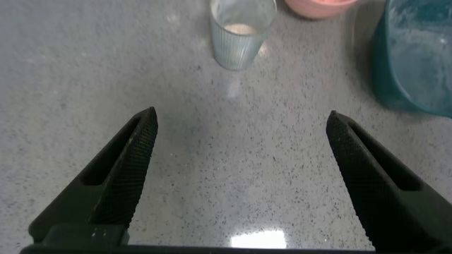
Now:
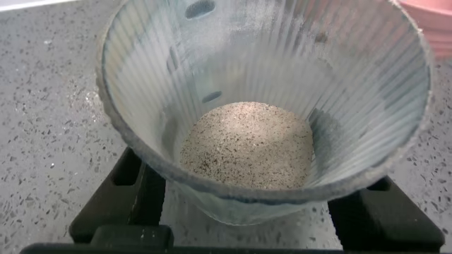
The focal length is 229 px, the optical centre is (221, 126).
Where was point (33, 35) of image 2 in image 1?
out of view
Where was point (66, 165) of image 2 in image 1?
[164, 46]
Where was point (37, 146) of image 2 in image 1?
[149, 37]
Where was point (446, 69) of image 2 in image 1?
[336, 24]
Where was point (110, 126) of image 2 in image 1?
[181, 32]
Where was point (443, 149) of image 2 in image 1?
[318, 57]
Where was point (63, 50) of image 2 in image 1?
out of view
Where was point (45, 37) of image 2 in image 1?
out of view
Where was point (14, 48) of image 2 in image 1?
out of view
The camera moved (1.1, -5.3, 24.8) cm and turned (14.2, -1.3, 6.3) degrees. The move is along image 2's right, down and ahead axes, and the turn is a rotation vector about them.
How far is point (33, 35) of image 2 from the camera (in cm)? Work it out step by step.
Match in image 1: out of view, so can't triangulate
Depth ≈ 22.0 cm
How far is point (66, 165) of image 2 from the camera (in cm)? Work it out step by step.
Match in image 1: (164, 46)
Lens distortion: small
Without the rotation = (164, 46) rotated by (-14.2, 1.3, -6.3) degrees = (167, 112)
Disparity in x = 167 - 66 = 101 px
Pixels from centre = 167 - 221 = -54 px
Depth = (focal length * move right - pixels from centre * move ahead) / disparity = (229 * 1.1 - (-54) * 24.8) / 101 = (251.9 - (-1339.2)) / 101 = 1591.1 / 101 = 15.8 cm
